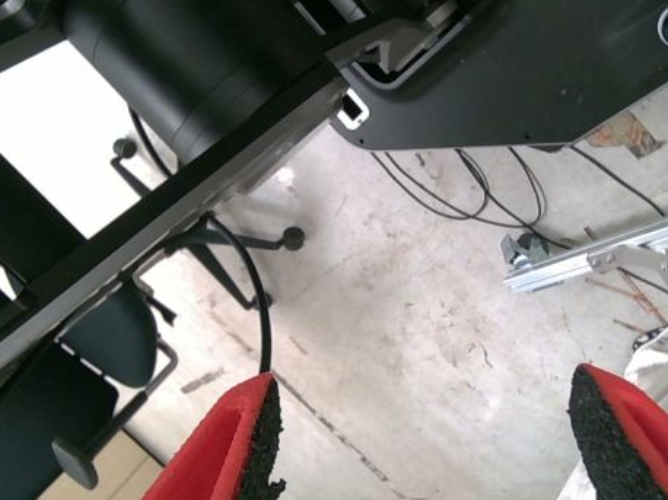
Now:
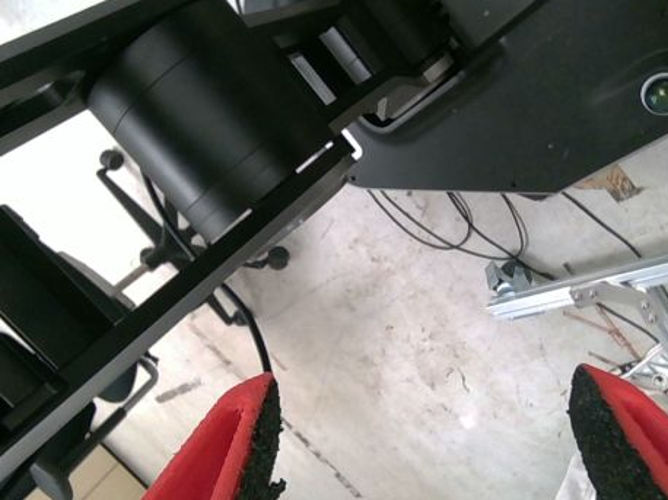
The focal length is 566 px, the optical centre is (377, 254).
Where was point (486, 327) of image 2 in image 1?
[506, 299]
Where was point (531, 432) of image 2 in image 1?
[557, 406]
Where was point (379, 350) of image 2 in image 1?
[399, 328]
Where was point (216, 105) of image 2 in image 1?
[194, 19]
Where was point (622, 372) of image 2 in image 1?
[648, 339]
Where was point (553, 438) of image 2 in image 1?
hidden
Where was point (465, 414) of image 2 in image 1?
[489, 391]
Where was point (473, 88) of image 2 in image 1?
[480, 35]
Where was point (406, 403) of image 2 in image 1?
[428, 382]
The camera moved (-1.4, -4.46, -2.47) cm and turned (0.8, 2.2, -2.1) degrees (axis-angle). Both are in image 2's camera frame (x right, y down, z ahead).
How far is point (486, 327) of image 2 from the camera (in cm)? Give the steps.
Match in image 1: (506, 299)
Lens distortion: small
With the camera's turn undone = (506, 299) rotated by (-0.8, -2.2, 2.1) degrees = (482, 311)
Parallax in y = 311 - 327 = -16 px
Pixels from centre = 311 - 254 = 57 px
Depth = (focal length · move down - pixels from centre · move ahead) / parallax = (566 · (-4.46) - 57 · (-2.47)) / (-16) = (-2524.36 - (-140.79)) / (-16) = -2383.57 / (-16) = 149.0 cm
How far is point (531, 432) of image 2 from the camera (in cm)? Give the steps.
Match in image 1: (557, 406)
Lens distortion: small
With the camera's turn undone = (557, 406) rotated by (-0.8, -2.2, 2.1) degrees = (528, 419)
Parallax in y = 419 - 432 = -13 px
Pixels from centre = 419 - 254 = 165 px
Depth = (focal length · move down - pixels from centre · move ahead) / parallax = (566 · (-4.46) - 165 · (-2.47)) / (-13) = (-2524.36 - (-407.55)) / (-13) = -2116.81 / (-13) = 162.8 cm
